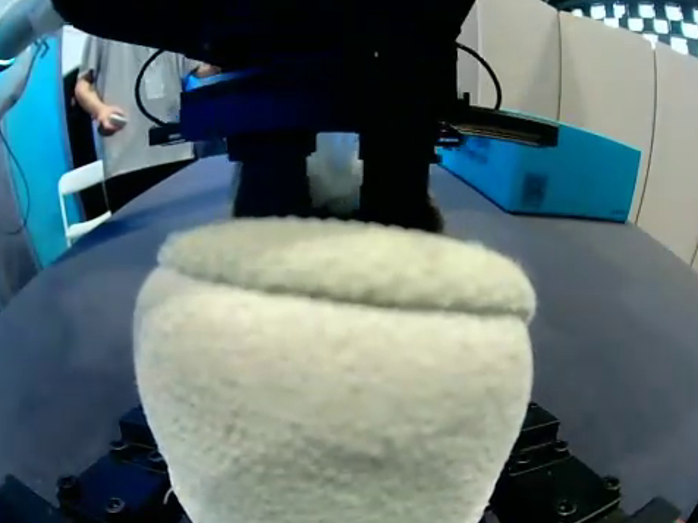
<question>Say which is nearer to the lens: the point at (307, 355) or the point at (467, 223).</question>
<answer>The point at (307, 355).</answer>
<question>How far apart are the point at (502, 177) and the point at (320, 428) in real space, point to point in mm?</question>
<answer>439 mm.</answer>
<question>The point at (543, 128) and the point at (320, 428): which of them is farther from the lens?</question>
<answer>The point at (543, 128).</answer>
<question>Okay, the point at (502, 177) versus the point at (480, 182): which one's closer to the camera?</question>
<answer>The point at (502, 177).</answer>
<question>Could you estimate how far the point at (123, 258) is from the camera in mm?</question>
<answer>282 mm.</answer>
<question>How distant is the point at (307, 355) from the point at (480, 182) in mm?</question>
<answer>492 mm.</answer>
